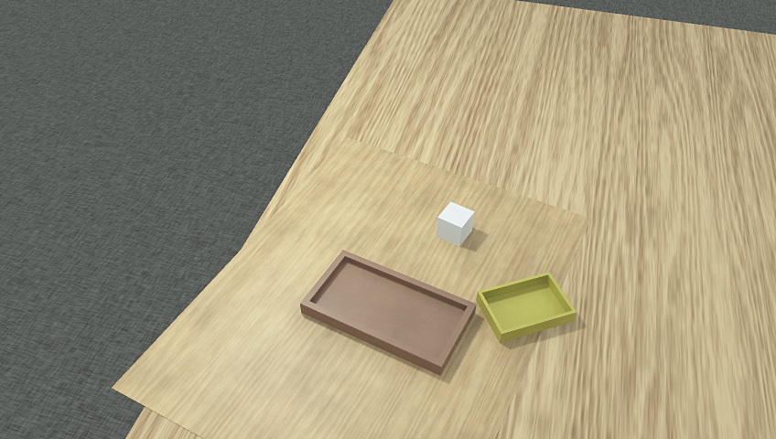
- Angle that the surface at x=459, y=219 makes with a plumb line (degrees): 90°
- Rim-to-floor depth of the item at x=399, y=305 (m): 0.010 m
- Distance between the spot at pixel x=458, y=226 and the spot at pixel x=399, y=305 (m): 0.132 m
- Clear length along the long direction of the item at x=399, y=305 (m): 0.165 m
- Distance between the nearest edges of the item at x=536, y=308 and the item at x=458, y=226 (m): 0.088 m
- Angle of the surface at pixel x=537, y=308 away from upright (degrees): 90°
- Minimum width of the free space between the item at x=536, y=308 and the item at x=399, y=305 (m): 0.009 m
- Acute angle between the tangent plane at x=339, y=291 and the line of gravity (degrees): 90°
